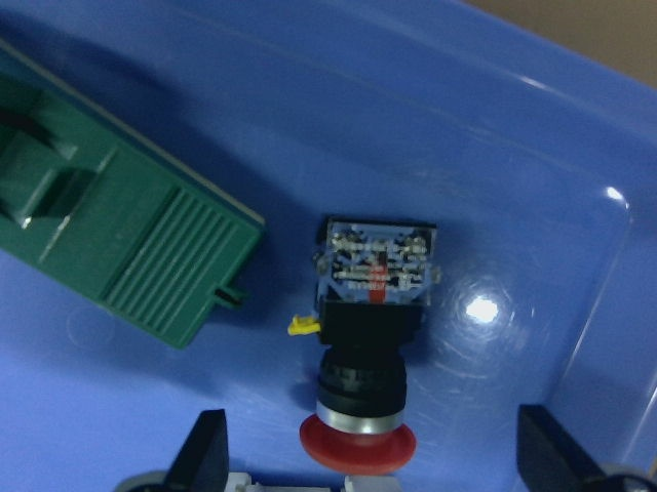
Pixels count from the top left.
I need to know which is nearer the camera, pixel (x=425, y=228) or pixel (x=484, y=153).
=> pixel (x=425, y=228)
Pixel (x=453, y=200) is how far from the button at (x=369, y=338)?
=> 59 mm
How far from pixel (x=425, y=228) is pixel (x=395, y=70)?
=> 51 mm
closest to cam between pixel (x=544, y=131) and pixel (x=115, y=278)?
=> pixel (x=115, y=278)
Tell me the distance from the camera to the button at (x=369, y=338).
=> 146 mm
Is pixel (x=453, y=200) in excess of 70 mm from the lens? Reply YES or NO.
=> YES
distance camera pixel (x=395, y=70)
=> 149 mm
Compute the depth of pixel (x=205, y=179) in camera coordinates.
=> 156 mm
